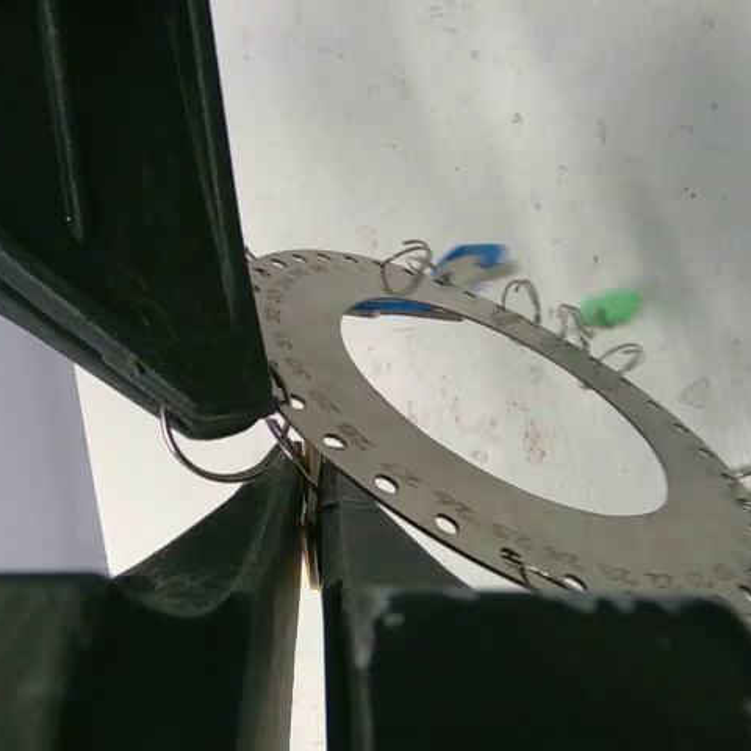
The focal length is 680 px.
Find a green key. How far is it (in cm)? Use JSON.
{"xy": [612, 309], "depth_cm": 30.2}
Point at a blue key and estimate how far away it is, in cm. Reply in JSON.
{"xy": [470, 258], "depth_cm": 34.5}
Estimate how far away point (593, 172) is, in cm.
30.4
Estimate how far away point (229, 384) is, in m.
0.10
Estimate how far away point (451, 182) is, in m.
0.36
